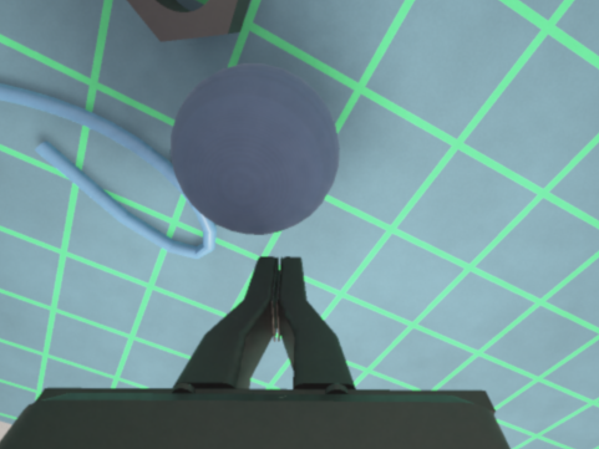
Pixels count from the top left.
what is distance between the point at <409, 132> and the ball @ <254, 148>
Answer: 7.8 centimetres
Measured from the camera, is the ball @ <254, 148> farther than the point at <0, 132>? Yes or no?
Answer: no
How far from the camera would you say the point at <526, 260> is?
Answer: 17.0 centimetres
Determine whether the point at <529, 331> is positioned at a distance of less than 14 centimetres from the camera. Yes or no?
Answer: no
